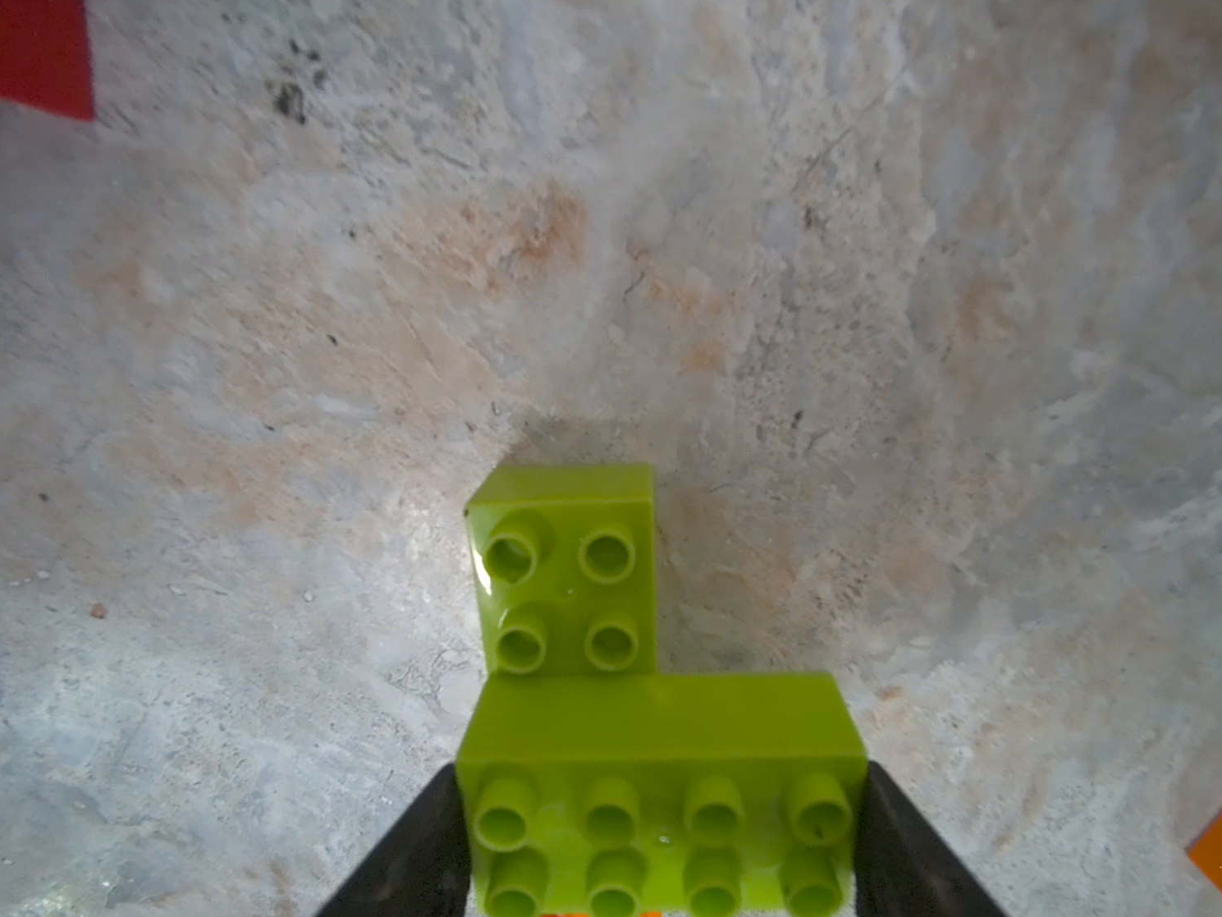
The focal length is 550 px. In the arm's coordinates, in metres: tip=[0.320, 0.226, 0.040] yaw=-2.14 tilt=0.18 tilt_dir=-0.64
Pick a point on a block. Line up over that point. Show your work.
Block: at (649, 793)
Where the gripper would land: (655, 783)
Gap right in the image ≈ -0.001 m
Gap up in the image ≈ 0.007 m
Image right, in the arm's axes = (cos(yaw), sin(yaw)) = (cos(-2.14), sin(-2.14)) = (-0.539, -0.842)
Image up, in the arm's axes = (-sin(yaw), cos(yaw)) = (0.842, -0.539)
Move = gap right · image right + gap up · image up = -0.001 · (-0.539, -0.842) + 0.007 · (0.842, -0.539) = (0.006, -0.003) m
Goal = tip + move = (0.320, 0.226) + (0.006, -0.003) = (0.326, 0.223) m
Distance to move = √(0.006² + (-0.003)²) = 0.007 m
Already lined up (within 0.02 m)? 0.007 < 0.02, so yes
